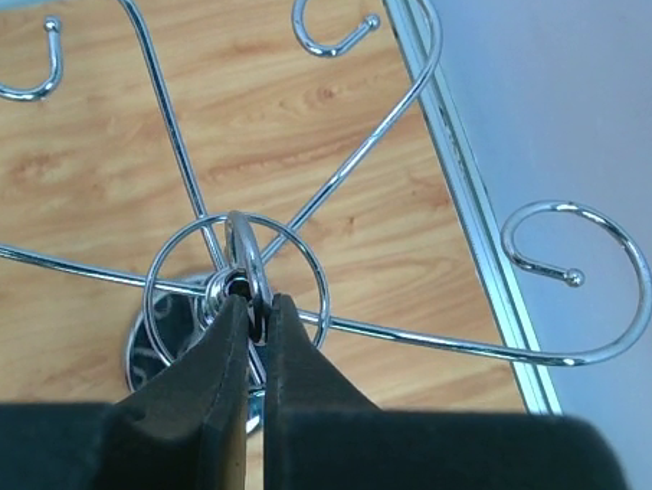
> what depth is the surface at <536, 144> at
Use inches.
Looking through the camera, the surface at <536, 144> is about 19.9 in away.
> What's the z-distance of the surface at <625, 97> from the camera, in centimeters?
The estimated depth of the surface at <625, 97> from the camera is 39.9 cm.
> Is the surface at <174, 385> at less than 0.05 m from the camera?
no
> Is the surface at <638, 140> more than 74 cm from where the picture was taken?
no
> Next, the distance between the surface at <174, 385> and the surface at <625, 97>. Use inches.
The direct distance between the surface at <174, 385> and the surface at <625, 97> works out to 16.1 in.
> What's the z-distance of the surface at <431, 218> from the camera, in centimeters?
The surface at <431, 218> lies at roughly 54.0 cm from the camera.
